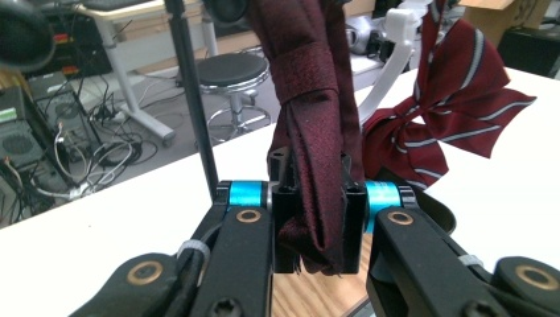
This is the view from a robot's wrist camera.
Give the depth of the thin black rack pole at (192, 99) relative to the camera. 5.5 in
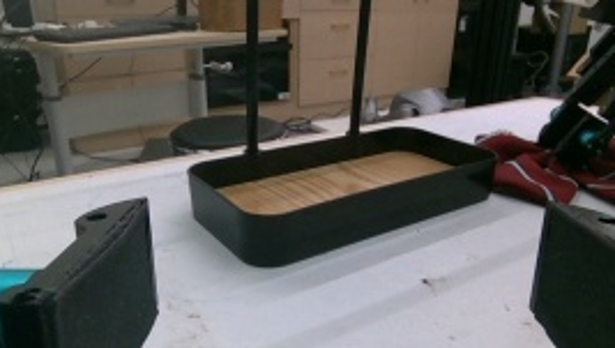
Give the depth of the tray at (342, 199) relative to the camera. 10.6 in
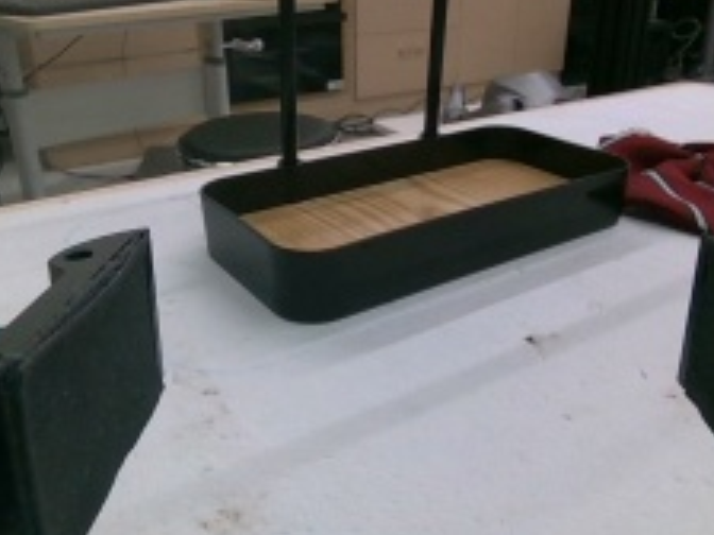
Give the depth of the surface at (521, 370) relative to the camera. 9.3 in
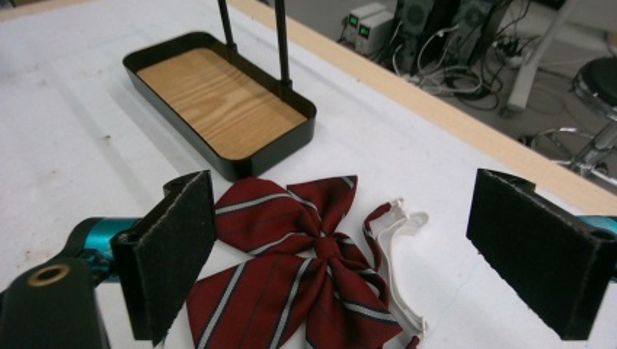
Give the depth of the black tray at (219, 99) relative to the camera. 12.4 in
